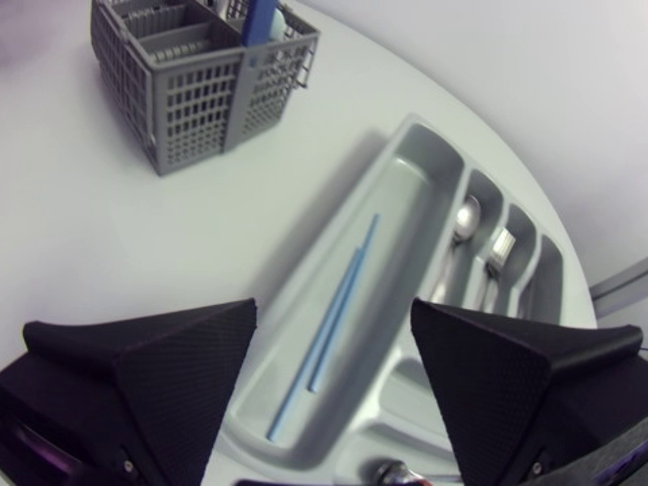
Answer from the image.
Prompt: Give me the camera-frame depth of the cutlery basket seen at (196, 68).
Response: About 0.163 m from the camera.

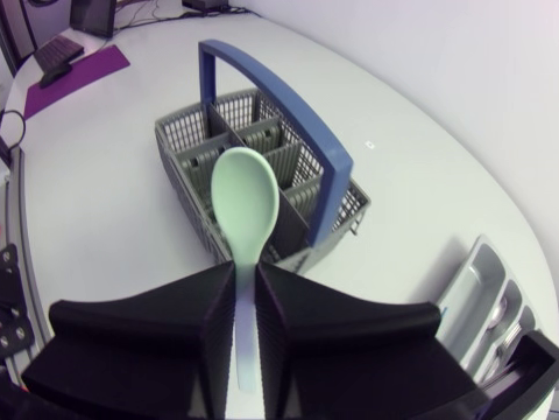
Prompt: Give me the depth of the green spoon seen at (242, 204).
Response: About 0.104 m from the camera.

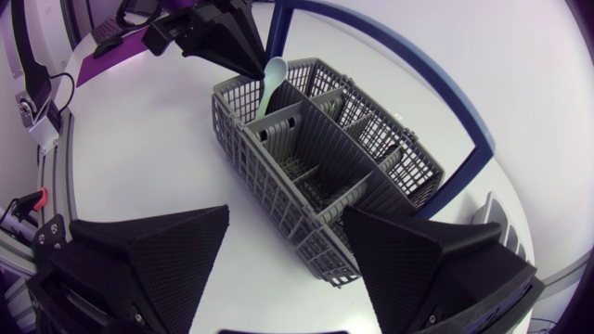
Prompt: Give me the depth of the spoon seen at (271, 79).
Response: About 0.209 m from the camera.

